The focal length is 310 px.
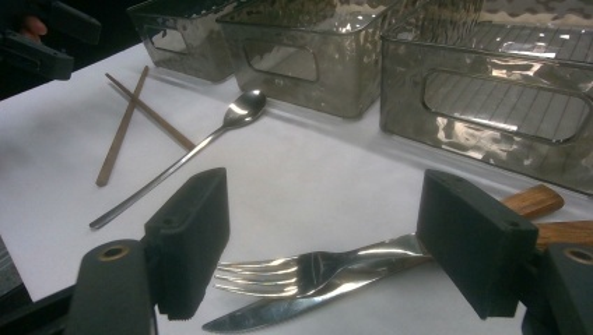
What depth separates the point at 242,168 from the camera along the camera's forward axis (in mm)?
242

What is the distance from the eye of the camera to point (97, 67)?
46.4cm

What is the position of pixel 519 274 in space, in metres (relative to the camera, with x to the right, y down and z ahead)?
(0.049, 0.024, 0.067)

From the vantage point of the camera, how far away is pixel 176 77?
39.2 centimetres

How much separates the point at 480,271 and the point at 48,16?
15.31 inches

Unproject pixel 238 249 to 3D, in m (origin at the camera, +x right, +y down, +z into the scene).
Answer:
(-0.035, 0.050, 0.187)

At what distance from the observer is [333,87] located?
25.0cm

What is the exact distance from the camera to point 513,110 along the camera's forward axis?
23.8cm

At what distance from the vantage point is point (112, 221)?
221 mm

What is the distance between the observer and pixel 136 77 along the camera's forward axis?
1.359 ft

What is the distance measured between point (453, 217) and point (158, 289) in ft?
0.25

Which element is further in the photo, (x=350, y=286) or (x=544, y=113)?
(x=544, y=113)

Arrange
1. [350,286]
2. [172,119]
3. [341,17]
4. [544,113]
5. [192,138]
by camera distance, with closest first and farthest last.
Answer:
[350,286] < [544,113] < [192,138] < [172,119] < [341,17]

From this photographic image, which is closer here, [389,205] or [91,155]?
[389,205]

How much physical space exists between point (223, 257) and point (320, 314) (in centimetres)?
6.8

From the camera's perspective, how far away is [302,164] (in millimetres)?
235

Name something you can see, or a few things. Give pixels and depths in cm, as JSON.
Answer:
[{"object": "spoon", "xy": [241, 108], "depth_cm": 28.9}, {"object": "knife blade", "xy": [273, 314], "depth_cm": 15.2}, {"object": "fork", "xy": [294, 268], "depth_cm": 16.8}]
